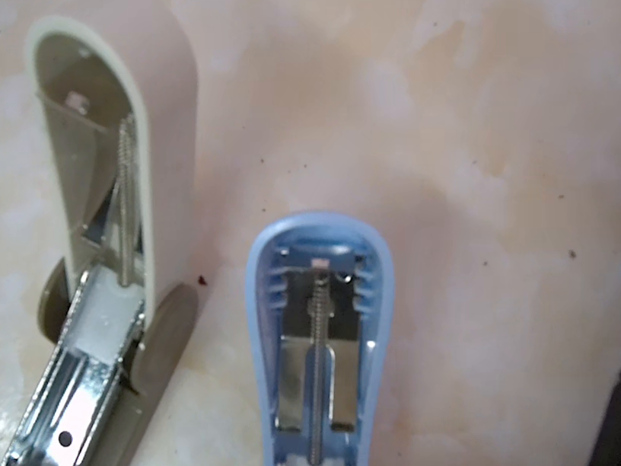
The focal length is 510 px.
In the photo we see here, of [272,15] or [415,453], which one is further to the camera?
[272,15]

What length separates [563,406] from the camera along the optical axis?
12.3cm

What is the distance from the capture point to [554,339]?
0.416 feet

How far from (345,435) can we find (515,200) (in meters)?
0.071

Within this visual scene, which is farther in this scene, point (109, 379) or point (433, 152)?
point (433, 152)

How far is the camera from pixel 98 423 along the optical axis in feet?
0.361

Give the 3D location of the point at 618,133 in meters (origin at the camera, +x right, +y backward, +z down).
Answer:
(0.078, -0.137, -0.023)

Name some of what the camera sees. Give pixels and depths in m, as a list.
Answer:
- pale blue stapler [314,345]: 0.103 m

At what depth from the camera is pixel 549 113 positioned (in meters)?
0.139

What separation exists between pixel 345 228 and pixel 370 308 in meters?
0.017

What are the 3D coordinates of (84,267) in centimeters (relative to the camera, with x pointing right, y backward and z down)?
(-5.0, -11.2, 0.8)

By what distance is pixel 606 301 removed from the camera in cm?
12.8

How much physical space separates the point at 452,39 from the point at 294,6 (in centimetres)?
4.4

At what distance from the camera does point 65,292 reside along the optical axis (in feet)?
0.369

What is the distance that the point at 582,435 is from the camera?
12.2 centimetres

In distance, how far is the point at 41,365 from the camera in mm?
131

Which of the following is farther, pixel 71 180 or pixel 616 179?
pixel 616 179
